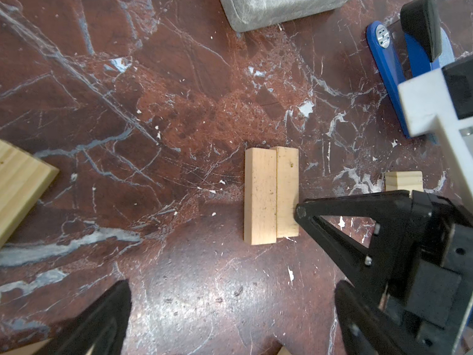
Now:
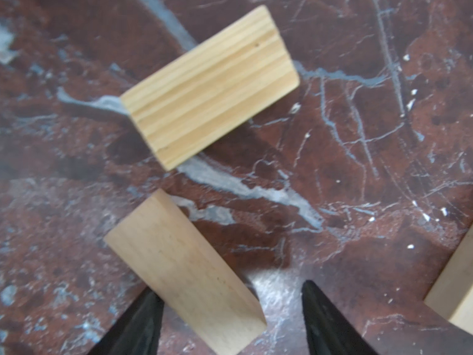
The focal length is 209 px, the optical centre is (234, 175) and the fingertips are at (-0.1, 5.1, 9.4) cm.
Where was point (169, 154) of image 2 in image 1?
out of view
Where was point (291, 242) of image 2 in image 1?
[123, 261]
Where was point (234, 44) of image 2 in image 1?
out of view
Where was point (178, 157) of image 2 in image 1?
out of view
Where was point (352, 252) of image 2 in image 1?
[174, 240]
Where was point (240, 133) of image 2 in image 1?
[37, 214]
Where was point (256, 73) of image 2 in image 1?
[12, 178]
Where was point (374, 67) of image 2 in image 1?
[119, 126]
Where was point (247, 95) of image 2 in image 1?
[13, 194]
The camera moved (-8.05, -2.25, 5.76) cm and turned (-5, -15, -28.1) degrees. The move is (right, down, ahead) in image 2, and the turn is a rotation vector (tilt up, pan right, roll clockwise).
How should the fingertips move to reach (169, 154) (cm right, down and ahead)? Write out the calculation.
Same point in image 1: out of view, so can't triangulate
Depth: about 7.8 cm
Right of the camera = (x - centre x) * depth / focal length = (169 - 234) * 7.8 / 209 = -2.4 cm
Down from the camera = (y - centre y) * depth / focal length = (154 - 175) * 7.8 / 209 = -0.8 cm
From the fingertips = (right, down, depth) - fingertips = (-2.4, -0.8, 7.8) - (-0.1, 5.1, 9.4) = (-2.3, -5.9, -1.6) cm
If I closed now, would that point be between the fingertips? no
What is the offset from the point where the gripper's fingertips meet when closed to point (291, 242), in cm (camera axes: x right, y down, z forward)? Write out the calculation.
Same point in image 1: (123, 261)
Lens distortion: small
Corrected for the turn = (123, 261) rotated by (5, 15, 28.1) degrees = (167, 191)
Disparity in x = 167 - 291 = -124 px
Pixels from centre = 167 - 234 = -67 px
Depth = (focal length * move right - pixels from centre * move ahead) / disparity = (209 * (-8.05) - (-67) * 5.76) / (-124) = (-1682.45 - (-385.92)) / (-124) = -1296.53 / (-124) = 10.5 cm
Right of the camera = (x - centre x) * depth / focal length = (291 - 234) * 10.5 / 209 = 2.9 cm
Down from the camera = (y - centre y) * depth / focal length = (242 - 175) * 10.5 / 209 = 3.4 cm
From the fingertips = (right, down, depth) - fingertips = (2.9, 3.4, 10.5) - (-0.1, 5.1, 9.4) = (3.0, -1.7, 1.1) cm
If I closed now, would that point be between the fingertips? no
